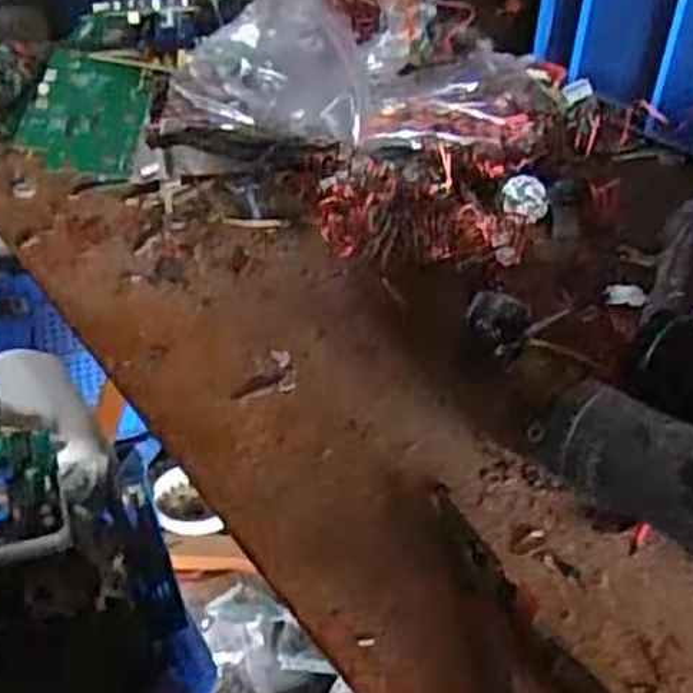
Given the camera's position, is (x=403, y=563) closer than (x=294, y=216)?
Yes

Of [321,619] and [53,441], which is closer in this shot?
[321,619]

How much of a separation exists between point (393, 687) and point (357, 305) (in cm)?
26.9

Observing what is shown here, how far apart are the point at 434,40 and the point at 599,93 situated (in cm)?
20.2

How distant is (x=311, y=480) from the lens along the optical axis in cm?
48.2

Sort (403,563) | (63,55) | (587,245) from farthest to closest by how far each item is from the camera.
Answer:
1. (63,55)
2. (587,245)
3. (403,563)

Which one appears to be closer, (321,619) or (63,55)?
(321,619)

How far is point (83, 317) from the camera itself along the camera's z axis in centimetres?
59.0

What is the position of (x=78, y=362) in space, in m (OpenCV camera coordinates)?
(-0.378, 0.022, 1.305)

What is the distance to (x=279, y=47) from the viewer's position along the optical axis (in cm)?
71.9

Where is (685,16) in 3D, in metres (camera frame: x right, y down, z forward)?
(0.281, -0.274, 0.751)

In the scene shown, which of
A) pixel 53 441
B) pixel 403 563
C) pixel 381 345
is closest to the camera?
pixel 403 563

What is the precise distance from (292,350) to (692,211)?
0.29m

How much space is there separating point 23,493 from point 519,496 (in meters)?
0.50

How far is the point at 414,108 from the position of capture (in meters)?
0.73

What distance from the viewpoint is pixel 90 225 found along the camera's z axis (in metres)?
0.67

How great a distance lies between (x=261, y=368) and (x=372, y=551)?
0.14 meters

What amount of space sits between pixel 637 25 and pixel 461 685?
24.87 inches

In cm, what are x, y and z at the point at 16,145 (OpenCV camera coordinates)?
(-26.3, -16.1, 72.9)

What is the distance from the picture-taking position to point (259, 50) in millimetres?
715

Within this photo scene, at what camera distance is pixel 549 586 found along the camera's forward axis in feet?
1.41

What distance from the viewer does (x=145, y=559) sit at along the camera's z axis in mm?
863

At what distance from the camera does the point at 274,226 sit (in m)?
0.67
